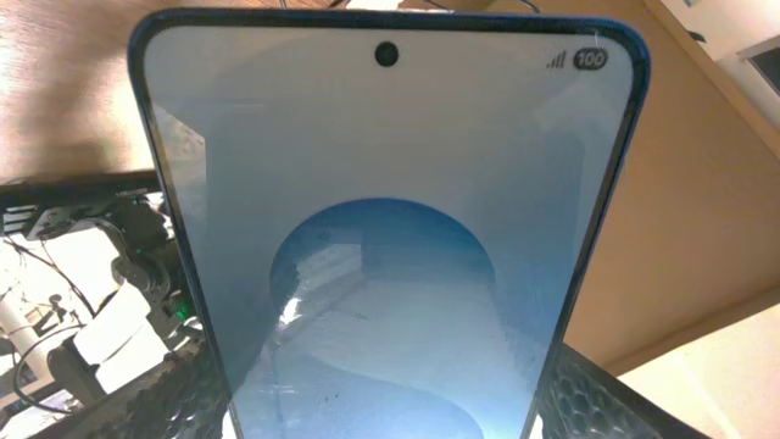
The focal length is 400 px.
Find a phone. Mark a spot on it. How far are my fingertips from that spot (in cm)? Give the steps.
Where the fingertips would meet: at (386, 360), depth ≈ 9.5 cm
Phone: at (388, 146), depth ≈ 6.4 cm
Forward = object depth - fingertip depth = 6.4 - 9.5 = -3.1 cm
Right of the fingertips ≈ 0.1 cm
Down from the fingertips ≈ -4.6 cm
Straight-line distance = √(forward² + right² + down²) = √((-3.1)² + 0.1² + (-4.6)²) = 5.5 cm
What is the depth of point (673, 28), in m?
0.708
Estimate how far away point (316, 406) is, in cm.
9.3
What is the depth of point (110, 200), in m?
0.492
